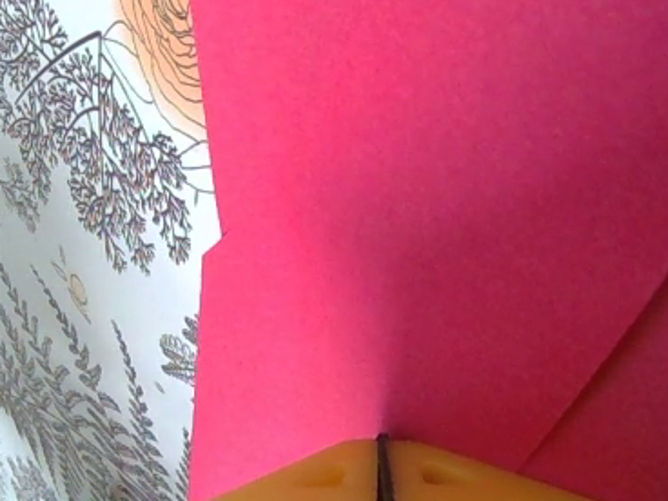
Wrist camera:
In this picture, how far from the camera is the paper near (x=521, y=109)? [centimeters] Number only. 6.1
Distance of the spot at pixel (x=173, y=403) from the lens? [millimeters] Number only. 145
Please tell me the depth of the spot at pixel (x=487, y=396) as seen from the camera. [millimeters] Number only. 76
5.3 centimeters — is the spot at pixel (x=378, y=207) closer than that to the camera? nope
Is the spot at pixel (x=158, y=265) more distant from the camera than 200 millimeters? nope
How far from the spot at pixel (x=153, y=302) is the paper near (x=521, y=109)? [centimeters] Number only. 9.3
